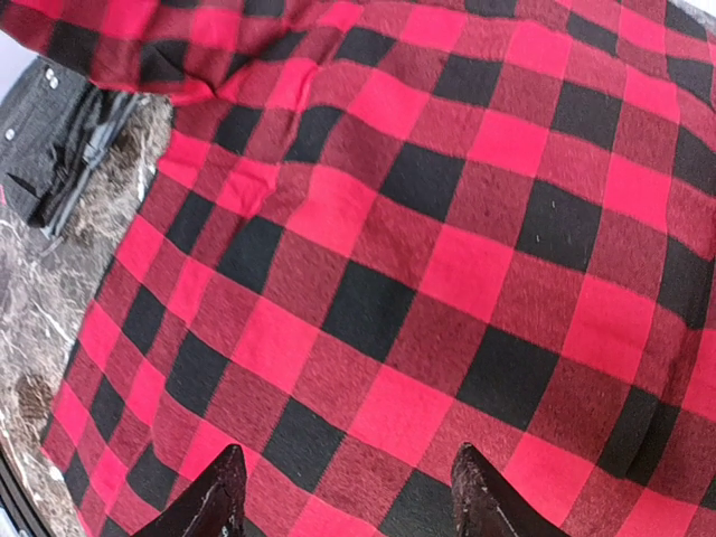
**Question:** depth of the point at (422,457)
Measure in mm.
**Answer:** Roughly 170 millimeters from the viewpoint.

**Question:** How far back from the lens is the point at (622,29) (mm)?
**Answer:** 189 millimeters from the camera.

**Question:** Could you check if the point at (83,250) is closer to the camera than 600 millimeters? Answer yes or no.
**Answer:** Yes

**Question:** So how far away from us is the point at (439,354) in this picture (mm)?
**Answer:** Estimated at 180 millimeters.

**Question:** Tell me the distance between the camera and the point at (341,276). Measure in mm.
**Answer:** I'd say 197 millimeters.

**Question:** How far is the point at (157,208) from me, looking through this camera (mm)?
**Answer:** Depth: 269 millimeters.

